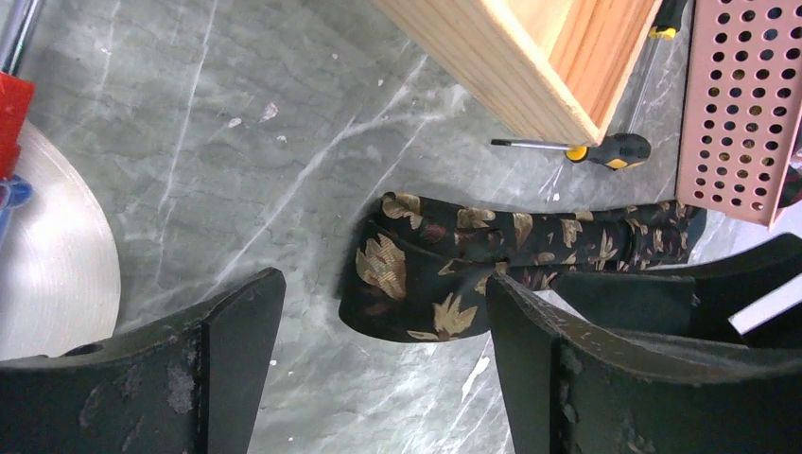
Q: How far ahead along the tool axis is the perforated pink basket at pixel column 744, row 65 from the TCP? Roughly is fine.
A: Still 0.23 meters.
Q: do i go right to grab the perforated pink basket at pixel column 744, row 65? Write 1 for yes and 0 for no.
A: 1
